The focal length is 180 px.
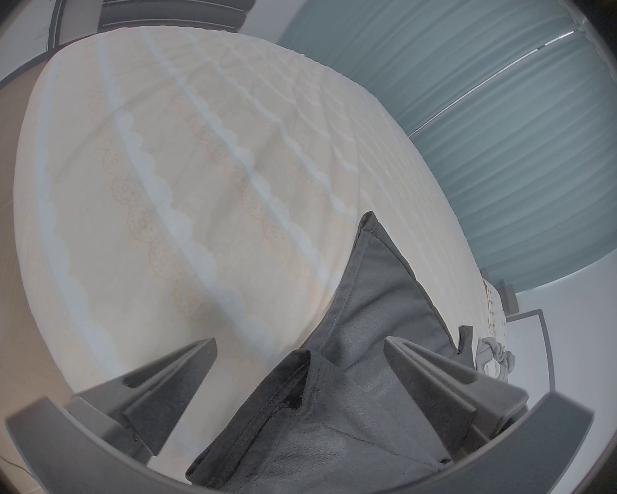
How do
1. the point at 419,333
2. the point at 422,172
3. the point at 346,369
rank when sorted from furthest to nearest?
the point at 422,172
the point at 419,333
the point at 346,369

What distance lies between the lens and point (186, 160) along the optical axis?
0.381 feet

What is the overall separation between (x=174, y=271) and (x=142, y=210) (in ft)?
0.151

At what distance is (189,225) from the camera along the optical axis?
10.5 cm

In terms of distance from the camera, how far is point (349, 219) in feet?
0.684

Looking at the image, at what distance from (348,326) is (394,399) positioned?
0.107 metres

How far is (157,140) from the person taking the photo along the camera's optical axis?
4.13 inches

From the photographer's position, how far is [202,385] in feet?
0.252

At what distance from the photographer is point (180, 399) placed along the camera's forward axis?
49 mm

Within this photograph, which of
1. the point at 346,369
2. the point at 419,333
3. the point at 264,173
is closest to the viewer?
the point at 346,369

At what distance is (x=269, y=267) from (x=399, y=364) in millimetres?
102

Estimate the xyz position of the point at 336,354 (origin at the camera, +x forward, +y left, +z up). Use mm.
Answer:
(127, -22, -82)

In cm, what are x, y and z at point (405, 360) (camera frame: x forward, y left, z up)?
(7.0, -4.5, -5.2)

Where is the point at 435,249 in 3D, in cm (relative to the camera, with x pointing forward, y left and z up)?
(39.2, -30.5, -0.4)

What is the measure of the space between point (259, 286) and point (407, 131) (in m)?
1.652

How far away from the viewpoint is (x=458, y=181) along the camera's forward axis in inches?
45.81

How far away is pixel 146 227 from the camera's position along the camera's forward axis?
0.088 metres

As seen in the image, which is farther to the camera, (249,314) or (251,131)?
(251,131)

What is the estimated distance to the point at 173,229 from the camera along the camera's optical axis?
0.322ft

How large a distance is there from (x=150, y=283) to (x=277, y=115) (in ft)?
0.769

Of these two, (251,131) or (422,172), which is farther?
(422,172)

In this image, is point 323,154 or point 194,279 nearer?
point 194,279

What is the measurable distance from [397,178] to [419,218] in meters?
0.105
